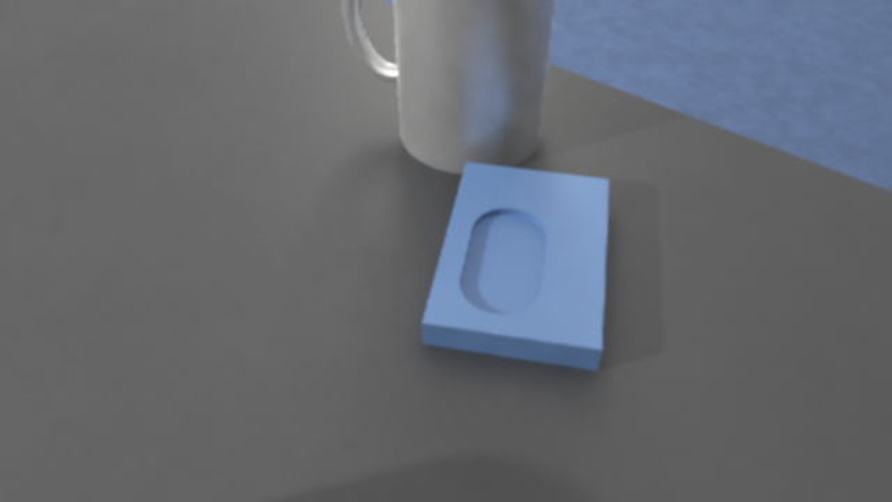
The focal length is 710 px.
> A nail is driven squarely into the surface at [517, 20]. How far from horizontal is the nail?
Around 0°.
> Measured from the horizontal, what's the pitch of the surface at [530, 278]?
Around 0°.
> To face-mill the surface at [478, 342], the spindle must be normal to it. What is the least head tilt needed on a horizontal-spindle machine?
Around 0°.
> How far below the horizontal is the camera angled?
Around 45°.
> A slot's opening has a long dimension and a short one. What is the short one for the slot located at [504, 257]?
Around 34 mm.
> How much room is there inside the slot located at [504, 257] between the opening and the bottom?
Around 4 mm.
